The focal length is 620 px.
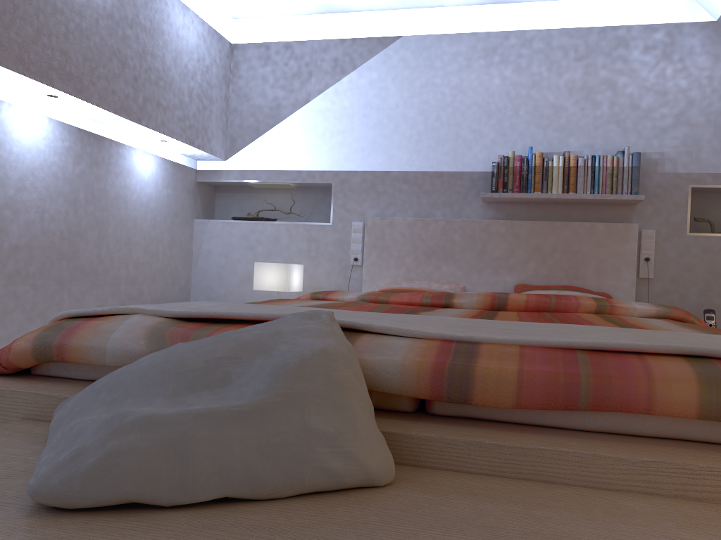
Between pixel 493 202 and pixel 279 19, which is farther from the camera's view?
pixel 279 19

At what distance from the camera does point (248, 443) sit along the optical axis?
831 millimetres

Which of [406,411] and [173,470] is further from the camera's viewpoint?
[406,411]

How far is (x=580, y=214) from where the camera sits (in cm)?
383

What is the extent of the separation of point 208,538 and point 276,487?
0.13m

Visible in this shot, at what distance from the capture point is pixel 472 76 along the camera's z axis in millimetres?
4006

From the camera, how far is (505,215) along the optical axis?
394 cm

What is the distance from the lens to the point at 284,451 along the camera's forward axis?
0.84 meters

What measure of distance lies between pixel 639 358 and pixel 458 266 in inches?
110

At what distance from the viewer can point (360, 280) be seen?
4.16 m

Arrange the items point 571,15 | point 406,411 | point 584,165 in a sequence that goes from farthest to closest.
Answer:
point 571,15
point 584,165
point 406,411

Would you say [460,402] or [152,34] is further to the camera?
[152,34]

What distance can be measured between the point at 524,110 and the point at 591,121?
40 cm

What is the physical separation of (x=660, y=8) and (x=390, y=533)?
13.0 feet

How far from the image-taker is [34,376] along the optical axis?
134 cm

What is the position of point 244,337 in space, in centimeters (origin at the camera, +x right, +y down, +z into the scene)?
(-19, 11, 103)

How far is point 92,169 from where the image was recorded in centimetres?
338

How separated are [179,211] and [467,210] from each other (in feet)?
6.35

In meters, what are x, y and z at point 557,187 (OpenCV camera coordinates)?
(1.16, -0.49, 3.68)

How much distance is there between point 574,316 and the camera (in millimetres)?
2317

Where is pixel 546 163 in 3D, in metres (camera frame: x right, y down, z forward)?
(1.10, -0.63, 3.71)

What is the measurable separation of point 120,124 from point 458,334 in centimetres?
283

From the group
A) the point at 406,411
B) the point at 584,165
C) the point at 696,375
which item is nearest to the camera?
the point at 696,375
